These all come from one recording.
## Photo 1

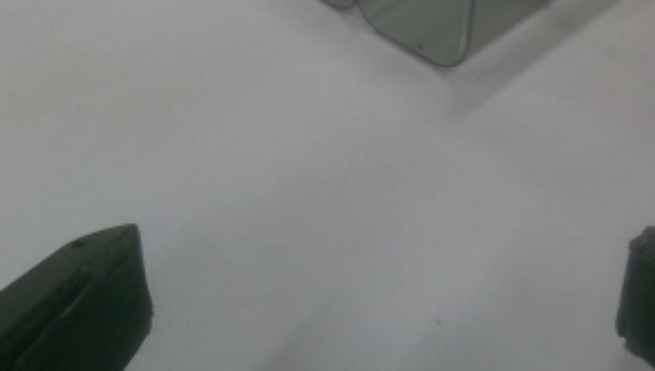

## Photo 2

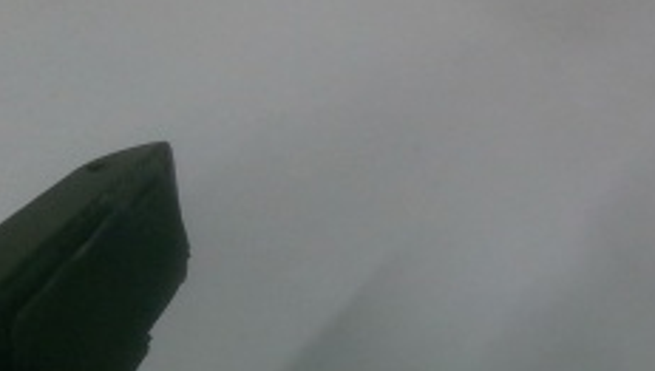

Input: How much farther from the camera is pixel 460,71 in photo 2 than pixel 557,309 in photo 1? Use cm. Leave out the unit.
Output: 4
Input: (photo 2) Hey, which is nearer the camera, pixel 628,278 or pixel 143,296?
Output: pixel 143,296
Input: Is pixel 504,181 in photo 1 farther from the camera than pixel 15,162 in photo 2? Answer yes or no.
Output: no
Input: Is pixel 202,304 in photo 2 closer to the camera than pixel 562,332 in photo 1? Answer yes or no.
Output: no
